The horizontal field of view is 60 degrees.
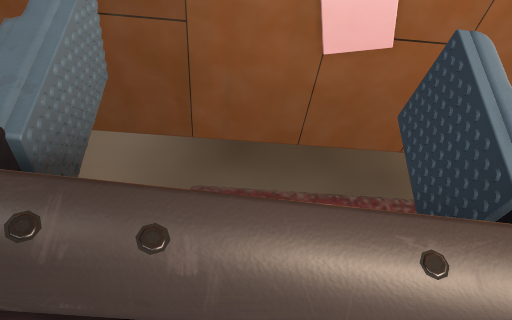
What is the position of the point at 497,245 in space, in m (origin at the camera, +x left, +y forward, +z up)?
(-0.040, 0.073, -0.014)

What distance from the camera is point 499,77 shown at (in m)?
0.11

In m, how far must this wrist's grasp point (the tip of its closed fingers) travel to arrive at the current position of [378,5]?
0.32

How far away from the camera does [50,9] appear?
0.10 m

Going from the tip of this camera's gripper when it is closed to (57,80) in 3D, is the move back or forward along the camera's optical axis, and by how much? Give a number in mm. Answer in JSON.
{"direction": "back", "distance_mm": 36}

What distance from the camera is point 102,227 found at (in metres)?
0.06

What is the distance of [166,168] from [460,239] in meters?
1.19

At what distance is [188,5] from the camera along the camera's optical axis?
1.355 ft

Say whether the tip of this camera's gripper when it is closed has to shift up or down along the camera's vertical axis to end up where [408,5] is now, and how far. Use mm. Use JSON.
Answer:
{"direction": "up", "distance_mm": 112}

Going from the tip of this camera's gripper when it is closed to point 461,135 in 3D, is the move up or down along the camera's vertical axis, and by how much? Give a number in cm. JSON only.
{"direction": "down", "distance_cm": 2.5}

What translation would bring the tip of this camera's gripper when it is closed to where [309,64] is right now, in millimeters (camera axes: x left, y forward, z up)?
(-53, 342, 71)

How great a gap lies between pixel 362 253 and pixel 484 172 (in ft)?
0.16

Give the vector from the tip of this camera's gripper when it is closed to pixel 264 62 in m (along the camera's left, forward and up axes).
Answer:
(-0.005, 0.342, 0.073)

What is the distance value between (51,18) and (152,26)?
36.0 centimetres

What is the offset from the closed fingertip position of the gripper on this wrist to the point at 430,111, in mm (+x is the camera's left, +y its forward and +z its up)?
(-46, -1, -17)

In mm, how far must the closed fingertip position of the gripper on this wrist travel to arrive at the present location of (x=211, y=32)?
329

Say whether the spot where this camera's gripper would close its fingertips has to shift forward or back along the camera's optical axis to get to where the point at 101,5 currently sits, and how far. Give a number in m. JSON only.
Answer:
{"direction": "forward", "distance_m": 0.288}

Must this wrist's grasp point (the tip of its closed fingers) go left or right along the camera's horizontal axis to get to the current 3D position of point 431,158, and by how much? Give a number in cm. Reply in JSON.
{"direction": "right", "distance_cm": 4.5}

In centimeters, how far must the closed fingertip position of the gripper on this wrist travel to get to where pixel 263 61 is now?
34.8

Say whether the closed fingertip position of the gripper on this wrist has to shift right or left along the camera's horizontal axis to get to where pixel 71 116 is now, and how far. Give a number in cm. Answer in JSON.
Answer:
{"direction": "left", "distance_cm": 4.7}
